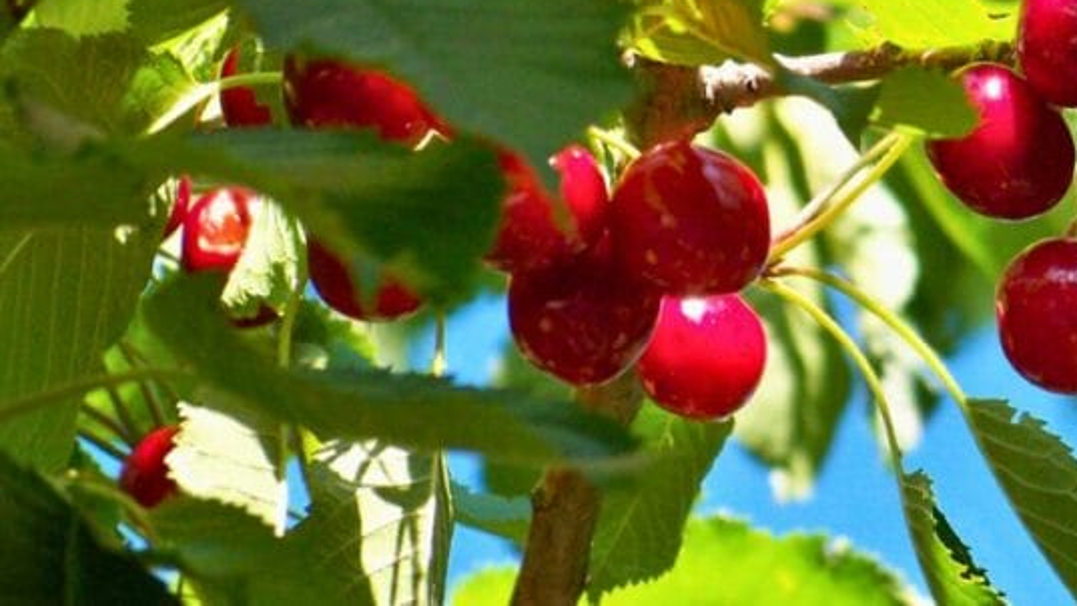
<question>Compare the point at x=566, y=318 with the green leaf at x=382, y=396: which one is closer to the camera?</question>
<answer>The green leaf at x=382, y=396.</answer>
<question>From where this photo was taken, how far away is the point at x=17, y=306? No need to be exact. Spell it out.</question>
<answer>Fifty-five centimetres.</answer>
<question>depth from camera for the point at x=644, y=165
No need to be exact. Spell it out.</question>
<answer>Fifty-three centimetres.</answer>
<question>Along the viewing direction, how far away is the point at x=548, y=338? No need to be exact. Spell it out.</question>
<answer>Fifty-three centimetres.</answer>
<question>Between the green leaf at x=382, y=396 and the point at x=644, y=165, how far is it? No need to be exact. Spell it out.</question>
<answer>Ten centimetres.</answer>
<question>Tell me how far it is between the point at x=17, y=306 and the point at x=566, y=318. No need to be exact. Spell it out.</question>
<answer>Eight centimetres.</answer>
